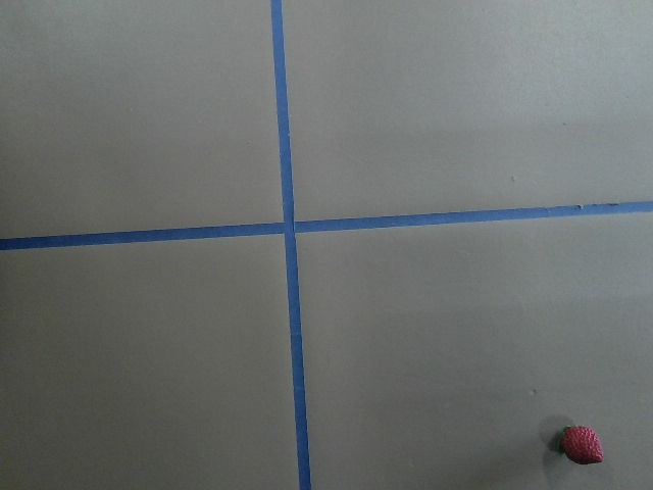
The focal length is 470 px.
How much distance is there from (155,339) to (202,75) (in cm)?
23.6

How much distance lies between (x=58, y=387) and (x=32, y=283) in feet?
0.30

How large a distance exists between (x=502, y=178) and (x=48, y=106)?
0.41m

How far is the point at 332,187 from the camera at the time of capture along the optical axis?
0.42 metres

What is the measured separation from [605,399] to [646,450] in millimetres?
58

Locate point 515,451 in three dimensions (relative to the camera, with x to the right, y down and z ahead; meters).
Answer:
(0.165, 0.178, 0.414)

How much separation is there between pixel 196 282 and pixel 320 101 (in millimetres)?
195

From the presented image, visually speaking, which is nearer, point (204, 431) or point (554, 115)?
point (204, 431)

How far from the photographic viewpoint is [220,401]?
0.41 m

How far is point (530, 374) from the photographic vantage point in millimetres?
420

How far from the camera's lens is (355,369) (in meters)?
0.41

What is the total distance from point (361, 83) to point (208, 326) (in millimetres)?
255

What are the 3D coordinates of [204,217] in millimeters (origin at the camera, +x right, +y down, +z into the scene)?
(-107, -26, 416)

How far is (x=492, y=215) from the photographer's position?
0.43m

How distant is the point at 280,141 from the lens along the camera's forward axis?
1.389 ft

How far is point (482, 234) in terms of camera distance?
1.400 ft

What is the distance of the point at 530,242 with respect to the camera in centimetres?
42.8

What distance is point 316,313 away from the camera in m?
0.41

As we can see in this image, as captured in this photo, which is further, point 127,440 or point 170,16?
point 170,16

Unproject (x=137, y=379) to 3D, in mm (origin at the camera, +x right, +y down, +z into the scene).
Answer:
(-161, 112, 404)
